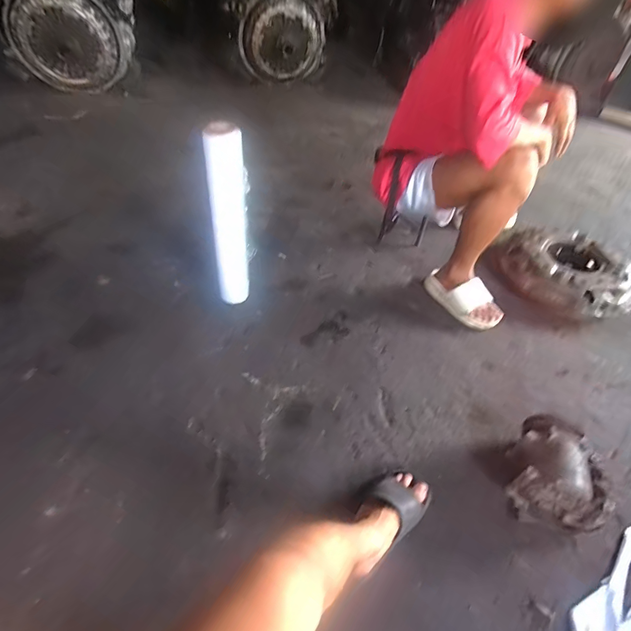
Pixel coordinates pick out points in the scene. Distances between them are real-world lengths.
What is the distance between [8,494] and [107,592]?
32.0 cm

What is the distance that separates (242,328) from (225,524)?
0.537 m

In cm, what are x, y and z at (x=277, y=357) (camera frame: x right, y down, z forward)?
(-10.7, 11.6, 110.6)

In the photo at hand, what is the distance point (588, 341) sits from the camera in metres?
1.232

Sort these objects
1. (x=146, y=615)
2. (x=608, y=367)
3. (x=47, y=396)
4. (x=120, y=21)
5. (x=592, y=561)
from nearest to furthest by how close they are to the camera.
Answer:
(x=146, y=615) < (x=592, y=561) < (x=47, y=396) < (x=608, y=367) < (x=120, y=21)

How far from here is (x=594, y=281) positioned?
1.261 m

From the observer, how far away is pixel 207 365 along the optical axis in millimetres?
1054

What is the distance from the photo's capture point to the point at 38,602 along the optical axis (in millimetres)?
698

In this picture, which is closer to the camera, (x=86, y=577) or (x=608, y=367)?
(x=86, y=577)

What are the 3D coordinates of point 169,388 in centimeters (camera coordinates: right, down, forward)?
(-37.1, 18.4, 100.0)

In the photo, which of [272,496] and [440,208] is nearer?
[272,496]

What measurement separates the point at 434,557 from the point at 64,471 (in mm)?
786

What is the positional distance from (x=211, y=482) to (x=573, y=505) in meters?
0.750

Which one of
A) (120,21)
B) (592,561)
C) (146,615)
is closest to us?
(146,615)

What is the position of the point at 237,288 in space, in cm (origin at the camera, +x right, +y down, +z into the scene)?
(-24.1, -8.5, 121.6)

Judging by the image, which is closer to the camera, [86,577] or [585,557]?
[86,577]

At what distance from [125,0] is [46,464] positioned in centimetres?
232.6

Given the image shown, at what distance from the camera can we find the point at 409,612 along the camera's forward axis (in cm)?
71.6

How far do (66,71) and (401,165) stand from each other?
205.6 cm

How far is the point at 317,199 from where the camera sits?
5.585 feet

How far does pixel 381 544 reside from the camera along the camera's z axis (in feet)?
2.288

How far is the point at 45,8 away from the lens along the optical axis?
73.83 inches

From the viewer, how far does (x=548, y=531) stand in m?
0.836
